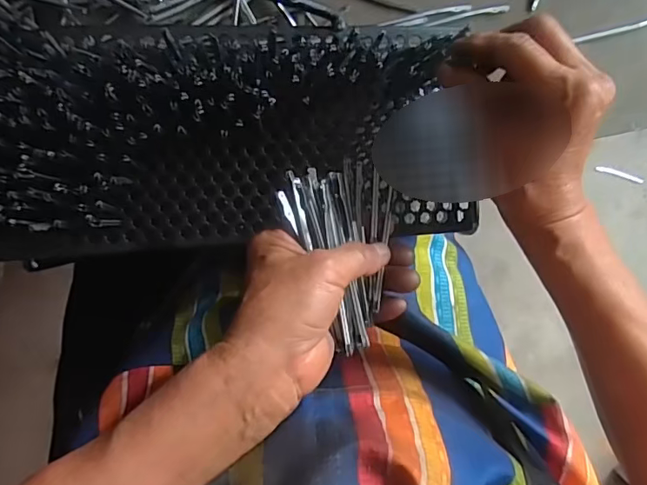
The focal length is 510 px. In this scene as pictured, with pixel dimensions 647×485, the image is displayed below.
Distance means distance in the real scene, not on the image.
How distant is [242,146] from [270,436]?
188mm

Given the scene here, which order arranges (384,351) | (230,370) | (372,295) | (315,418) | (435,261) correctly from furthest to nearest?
(435,261), (384,351), (372,295), (315,418), (230,370)

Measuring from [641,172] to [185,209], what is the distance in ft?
3.217

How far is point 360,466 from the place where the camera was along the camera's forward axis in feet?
0.851

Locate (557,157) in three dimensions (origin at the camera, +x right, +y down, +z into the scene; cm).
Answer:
(13.1, -4.8, 28.2)

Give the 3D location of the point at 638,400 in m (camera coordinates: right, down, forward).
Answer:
(0.178, 0.089, 0.281)

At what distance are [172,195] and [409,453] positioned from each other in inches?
8.70

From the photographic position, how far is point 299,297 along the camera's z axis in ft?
0.880

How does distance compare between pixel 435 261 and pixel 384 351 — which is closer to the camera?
pixel 384 351

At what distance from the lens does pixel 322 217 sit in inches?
12.21

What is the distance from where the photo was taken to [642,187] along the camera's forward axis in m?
1.003

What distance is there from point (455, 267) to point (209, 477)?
0.291m

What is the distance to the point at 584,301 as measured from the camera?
0.961 ft

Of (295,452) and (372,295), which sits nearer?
(295,452)

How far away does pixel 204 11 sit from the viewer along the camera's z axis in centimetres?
42.6

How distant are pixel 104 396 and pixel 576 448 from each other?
14.11 inches

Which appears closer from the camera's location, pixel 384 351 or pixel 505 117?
pixel 505 117

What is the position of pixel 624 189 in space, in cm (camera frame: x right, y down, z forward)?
(60.5, -10.6, 100.5)

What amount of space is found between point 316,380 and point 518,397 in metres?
0.218

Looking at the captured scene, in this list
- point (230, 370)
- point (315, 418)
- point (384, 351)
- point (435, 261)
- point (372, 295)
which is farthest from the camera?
point (435, 261)

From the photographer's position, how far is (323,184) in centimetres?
31.5

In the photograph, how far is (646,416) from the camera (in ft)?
0.915

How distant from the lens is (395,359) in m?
0.376
